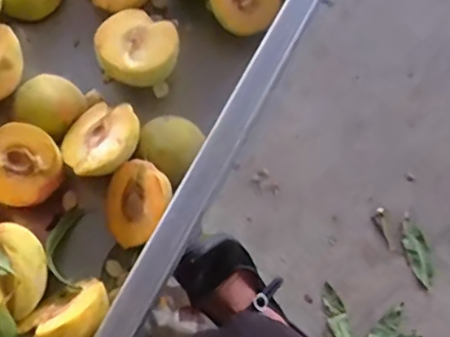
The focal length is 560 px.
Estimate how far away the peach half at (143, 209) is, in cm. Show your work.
Edge pixels: (137, 158), (137, 247)
Real span ≈ 6.5 cm
Span in the image = 247 - 158 = 89 px
Distance from the camera = focal length * real span / span in the image = 560 * 6.5 / 89 = 40.9 cm
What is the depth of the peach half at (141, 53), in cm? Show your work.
Edge pixels: (94, 48), (179, 48)
Real span ≈ 6.8 cm
Span in the image = 179 - 94 = 85 px
Distance from the camera = focal length * real span / span in the image = 560 * 6.8 / 85 = 44.8 cm
